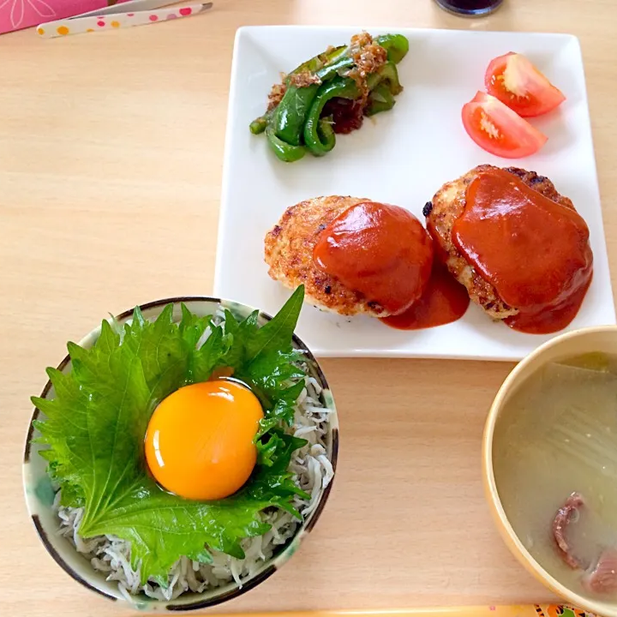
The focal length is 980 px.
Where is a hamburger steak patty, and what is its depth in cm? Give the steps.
Location: (450, 214)
Edge pixels: (469, 295), (491, 166)
Apparent span = sqrt((491 - 469)^2 + (295 - 166)^2) = 131 px
Physical span ≈ 7.0 cm
Distance = focal length * physical span / apparent span = 980 * 7.0 / 131 = 52.4 cm
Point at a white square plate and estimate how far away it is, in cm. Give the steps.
Location: (396, 173)
Edge pixels: (224, 190), (591, 159)
Apparent span = sqrt((591 - 224)^2 + (190 - 159)^2) = 368 px
Physical span ≈ 21.1 cm
Distance = focal length * physical span / apparent span = 980 * 21.1 / 368 = 56.2 cm
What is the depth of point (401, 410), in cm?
50.3
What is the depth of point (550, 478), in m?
0.433
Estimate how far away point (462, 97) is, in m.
0.591
